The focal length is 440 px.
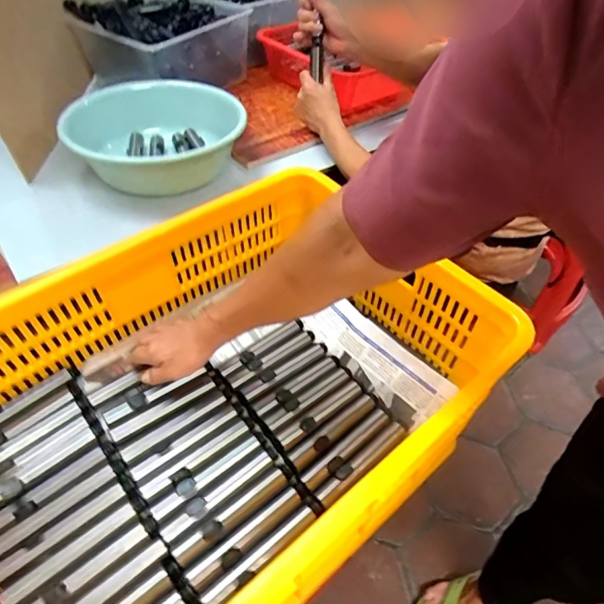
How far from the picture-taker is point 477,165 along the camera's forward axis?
0.23 meters

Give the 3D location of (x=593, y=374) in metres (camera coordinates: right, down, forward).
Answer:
(0.863, 0.215, 1.292)

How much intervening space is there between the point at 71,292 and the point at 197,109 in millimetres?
486

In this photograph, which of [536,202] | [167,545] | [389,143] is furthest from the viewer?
[167,545]

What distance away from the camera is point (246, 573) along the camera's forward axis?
0.45 m

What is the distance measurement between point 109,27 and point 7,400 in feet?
2.27

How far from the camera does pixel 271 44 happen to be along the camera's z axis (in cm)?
103.1

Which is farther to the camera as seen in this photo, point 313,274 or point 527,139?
point 313,274

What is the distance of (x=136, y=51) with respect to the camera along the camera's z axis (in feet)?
2.77

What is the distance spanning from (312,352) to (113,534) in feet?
1.07

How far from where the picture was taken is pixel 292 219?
721 millimetres

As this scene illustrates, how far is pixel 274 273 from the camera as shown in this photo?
398 millimetres

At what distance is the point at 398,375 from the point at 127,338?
38.8 centimetres

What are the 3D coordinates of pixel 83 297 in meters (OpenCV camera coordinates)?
(-0.277, -0.006, 0.552)

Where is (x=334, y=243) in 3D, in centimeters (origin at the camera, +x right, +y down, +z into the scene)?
(2.6, -4.8, 35.7)

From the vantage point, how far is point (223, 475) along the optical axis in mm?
511

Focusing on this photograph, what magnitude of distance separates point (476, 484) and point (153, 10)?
1349 millimetres

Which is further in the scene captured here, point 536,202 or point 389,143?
point 389,143

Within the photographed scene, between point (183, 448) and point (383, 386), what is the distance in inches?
10.73

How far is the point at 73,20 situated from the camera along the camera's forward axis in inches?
34.13

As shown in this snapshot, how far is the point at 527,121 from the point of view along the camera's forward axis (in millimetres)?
205

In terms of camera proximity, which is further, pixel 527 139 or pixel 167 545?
pixel 167 545

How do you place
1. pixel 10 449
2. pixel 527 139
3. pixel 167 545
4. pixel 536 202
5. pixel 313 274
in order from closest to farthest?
pixel 527 139 → pixel 536 202 → pixel 313 274 → pixel 167 545 → pixel 10 449
